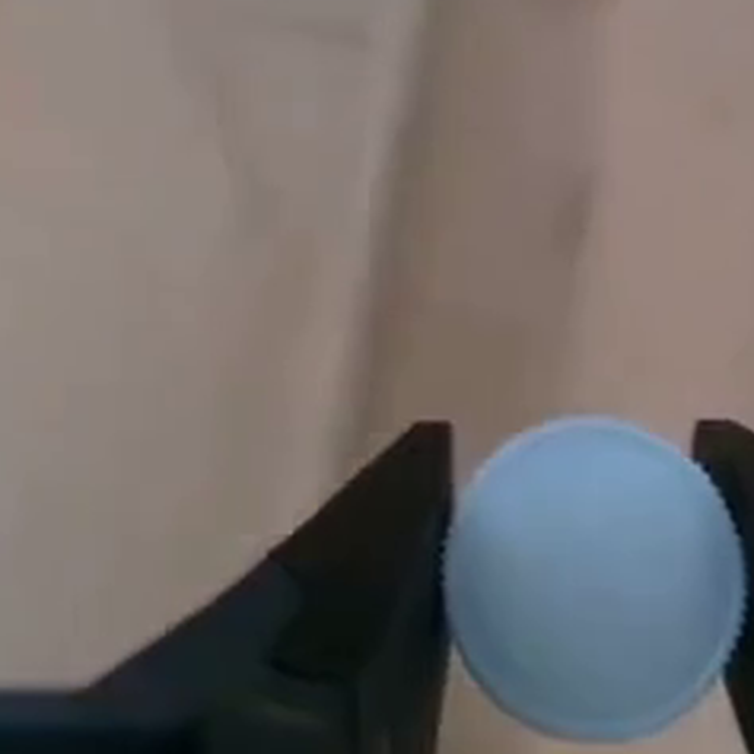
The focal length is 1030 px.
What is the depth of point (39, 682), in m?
0.175
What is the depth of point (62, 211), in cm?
20.7
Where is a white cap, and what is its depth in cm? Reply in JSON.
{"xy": [593, 564], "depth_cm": 8.7}
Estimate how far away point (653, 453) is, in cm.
9.1
